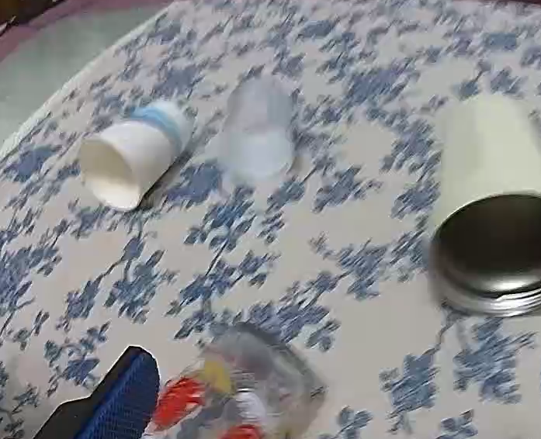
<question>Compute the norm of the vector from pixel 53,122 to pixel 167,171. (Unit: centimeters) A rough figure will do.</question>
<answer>Somewhere around 23cm.</answer>
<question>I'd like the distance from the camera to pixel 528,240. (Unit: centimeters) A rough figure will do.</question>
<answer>About 25cm from the camera.</answer>
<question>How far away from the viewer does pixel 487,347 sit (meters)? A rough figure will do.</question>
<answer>Its depth is about 0.24m.</answer>
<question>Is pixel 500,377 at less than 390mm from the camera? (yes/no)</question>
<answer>Yes</answer>
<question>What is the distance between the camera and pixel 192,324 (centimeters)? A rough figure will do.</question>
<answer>Roughly 29cm from the viewpoint.</answer>
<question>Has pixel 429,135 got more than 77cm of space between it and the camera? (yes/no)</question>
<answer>No</answer>
